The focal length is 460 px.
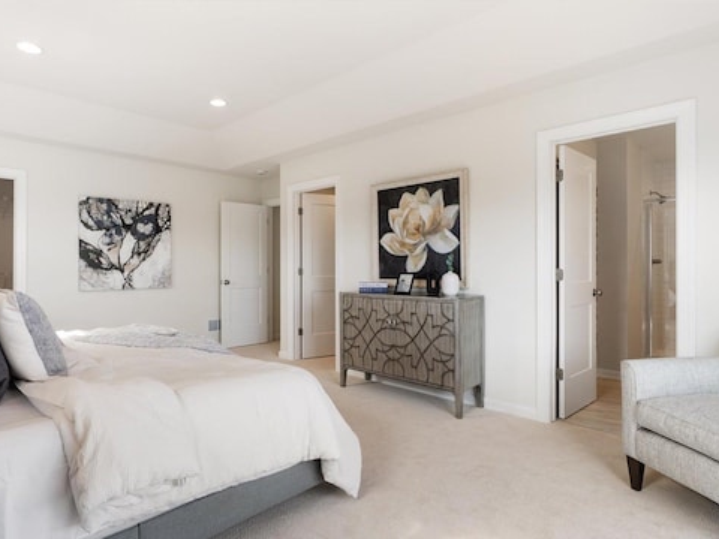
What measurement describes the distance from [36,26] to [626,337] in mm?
5436

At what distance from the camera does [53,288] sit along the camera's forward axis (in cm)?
435

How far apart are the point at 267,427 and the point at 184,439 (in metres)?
0.37

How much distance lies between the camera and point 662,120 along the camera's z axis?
2.86m

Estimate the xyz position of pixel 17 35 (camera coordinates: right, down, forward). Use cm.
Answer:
(-230, -158, 287)

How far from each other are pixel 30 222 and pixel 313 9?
3437mm

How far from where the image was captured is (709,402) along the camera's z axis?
2.15 meters

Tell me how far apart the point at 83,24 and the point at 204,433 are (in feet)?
9.11

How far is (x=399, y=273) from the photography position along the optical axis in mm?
4099

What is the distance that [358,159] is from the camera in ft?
14.7

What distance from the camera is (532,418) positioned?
339cm

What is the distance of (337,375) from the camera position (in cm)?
453

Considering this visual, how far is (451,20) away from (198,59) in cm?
184

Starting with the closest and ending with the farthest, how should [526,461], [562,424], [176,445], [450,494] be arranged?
[176,445], [450,494], [526,461], [562,424]

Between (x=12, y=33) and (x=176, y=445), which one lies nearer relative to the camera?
(x=176, y=445)

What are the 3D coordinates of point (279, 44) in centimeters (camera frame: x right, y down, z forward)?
(-57, -159, 319)

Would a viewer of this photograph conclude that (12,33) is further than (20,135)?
No

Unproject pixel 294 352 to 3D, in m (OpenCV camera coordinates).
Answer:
(-0.78, 0.97, 5.32)

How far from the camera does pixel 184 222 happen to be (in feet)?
17.9

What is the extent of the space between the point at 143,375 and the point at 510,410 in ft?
8.76

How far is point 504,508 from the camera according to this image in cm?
209

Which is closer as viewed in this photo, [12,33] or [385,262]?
[12,33]

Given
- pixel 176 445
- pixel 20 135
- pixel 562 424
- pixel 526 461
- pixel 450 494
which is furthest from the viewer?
pixel 20 135
